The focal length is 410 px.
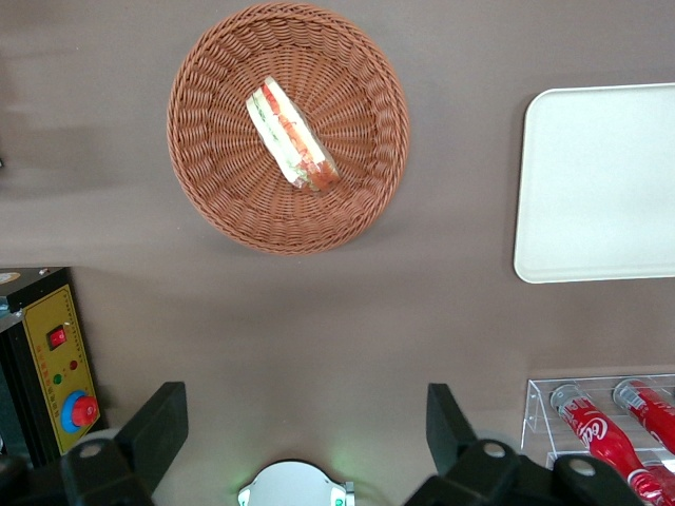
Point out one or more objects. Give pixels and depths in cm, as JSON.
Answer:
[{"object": "basket", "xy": [211, 199], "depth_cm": 53.2}]

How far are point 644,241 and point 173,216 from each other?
67.7 cm

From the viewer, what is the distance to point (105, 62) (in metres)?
0.518

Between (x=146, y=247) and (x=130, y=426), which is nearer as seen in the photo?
(x=130, y=426)

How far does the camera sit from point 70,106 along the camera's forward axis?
53.3cm

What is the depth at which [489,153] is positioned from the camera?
0.551 metres

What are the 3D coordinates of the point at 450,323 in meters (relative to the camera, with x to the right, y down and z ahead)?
(0.169, 0.099, 0.625)

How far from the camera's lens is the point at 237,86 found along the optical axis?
1.697 feet

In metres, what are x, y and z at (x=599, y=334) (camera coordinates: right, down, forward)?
(0.403, 0.118, 0.632)

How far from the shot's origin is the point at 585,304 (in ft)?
2.022

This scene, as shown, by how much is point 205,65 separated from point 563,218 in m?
0.516

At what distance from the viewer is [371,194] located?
531 mm

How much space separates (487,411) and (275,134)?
548mm

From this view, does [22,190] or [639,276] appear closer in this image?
[22,190]

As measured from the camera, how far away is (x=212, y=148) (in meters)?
0.540

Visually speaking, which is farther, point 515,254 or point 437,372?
point 437,372

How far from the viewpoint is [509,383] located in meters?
0.657

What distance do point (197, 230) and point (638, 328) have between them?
0.683 m
